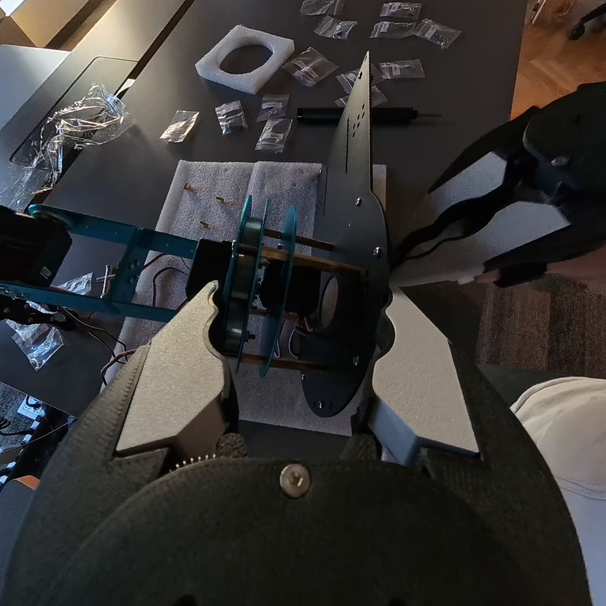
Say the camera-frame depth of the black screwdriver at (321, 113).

Depth: 34.7 cm.

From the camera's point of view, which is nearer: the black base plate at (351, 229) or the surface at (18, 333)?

The black base plate at (351, 229).

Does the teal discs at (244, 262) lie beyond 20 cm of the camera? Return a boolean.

False

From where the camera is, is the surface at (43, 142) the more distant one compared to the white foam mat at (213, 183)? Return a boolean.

True

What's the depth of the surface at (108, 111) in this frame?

It's 40.9 cm away.

